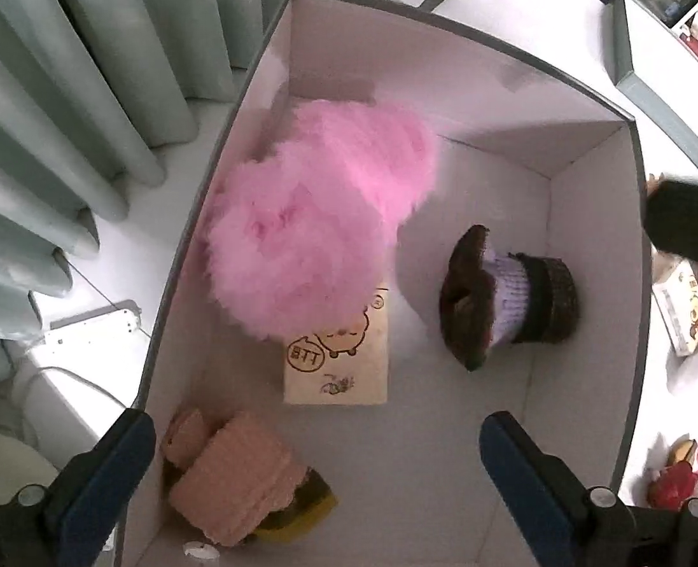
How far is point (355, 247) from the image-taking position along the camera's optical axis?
0.133 m

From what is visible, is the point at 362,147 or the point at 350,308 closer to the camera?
the point at 350,308

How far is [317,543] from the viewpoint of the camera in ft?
0.615

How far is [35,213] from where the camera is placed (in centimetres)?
49.1

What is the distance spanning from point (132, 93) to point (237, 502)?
702mm

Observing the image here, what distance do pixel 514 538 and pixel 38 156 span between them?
2.349ft

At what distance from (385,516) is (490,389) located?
98 millimetres

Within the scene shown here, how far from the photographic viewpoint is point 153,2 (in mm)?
475

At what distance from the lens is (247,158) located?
0.535ft

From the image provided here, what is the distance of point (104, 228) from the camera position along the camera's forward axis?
731 millimetres

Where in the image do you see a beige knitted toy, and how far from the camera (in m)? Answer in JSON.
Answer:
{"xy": [236, 483], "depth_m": 0.148}

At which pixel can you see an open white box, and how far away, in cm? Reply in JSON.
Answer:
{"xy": [599, 273], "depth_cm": 18.6}

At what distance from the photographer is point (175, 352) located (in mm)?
131

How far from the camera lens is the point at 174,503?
0.477 ft

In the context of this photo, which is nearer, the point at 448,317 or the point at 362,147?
the point at 362,147

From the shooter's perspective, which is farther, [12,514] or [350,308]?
[350,308]

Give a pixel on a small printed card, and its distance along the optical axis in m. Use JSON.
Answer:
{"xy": [344, 362], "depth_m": 0.192}

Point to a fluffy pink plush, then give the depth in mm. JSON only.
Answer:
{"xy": [312, 222], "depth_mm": 128}

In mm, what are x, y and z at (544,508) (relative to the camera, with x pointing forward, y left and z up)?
(68, -44, -48)

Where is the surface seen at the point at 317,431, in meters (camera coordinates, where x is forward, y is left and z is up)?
(0.201, 0.016, -0.080)

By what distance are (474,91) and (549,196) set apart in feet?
0.339
